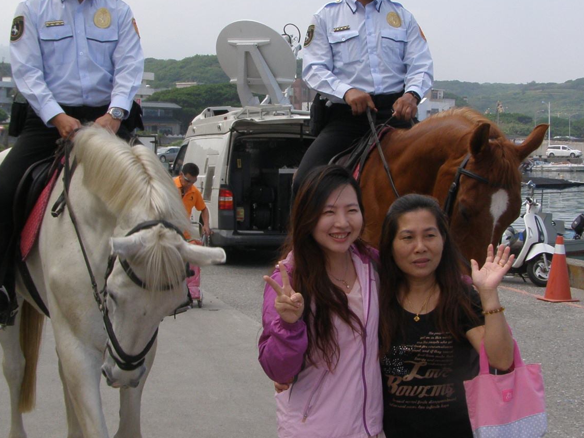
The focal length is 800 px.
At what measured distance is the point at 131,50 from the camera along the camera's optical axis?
467cm

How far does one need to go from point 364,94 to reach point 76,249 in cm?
206

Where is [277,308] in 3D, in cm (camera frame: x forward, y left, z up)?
(261, 5, -29)

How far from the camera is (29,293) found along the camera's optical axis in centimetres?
460

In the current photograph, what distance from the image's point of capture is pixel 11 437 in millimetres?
4759

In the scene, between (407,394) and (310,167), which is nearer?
(407,394)

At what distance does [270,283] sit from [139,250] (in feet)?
1.80

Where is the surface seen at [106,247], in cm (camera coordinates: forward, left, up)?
(355, 83, -13)

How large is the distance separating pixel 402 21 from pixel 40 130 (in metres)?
2.37

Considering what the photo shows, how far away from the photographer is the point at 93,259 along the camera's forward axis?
11.8ft

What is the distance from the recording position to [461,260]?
11.3ft

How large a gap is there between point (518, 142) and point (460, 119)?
40cm

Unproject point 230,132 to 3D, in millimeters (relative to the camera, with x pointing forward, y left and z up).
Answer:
(14919, 1155, 1623)

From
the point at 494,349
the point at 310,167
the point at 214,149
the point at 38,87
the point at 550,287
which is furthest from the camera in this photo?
the point at 214,149

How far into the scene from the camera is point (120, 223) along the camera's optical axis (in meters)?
3.31

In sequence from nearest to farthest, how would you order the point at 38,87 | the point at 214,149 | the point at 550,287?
the point at 38,87
the point at 550,287
the point at 214,149

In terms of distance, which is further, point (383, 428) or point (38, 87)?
point (38, 87)

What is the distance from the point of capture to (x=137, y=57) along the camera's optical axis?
4.68 metres

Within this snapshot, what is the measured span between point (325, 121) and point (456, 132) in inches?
44.5

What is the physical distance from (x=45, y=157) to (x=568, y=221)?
22515 mm

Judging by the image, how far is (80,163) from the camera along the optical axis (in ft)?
12.3

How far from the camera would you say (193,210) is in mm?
12454
